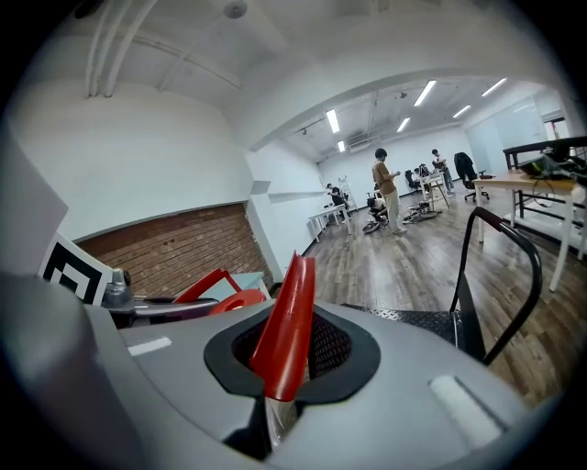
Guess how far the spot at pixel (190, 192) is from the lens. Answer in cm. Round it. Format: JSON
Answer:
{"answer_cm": 110}
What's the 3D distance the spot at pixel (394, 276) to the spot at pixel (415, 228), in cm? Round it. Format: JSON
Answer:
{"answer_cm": 152}
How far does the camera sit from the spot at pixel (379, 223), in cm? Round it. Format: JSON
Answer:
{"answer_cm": 291}
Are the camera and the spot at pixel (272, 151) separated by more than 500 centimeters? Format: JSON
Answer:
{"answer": false}
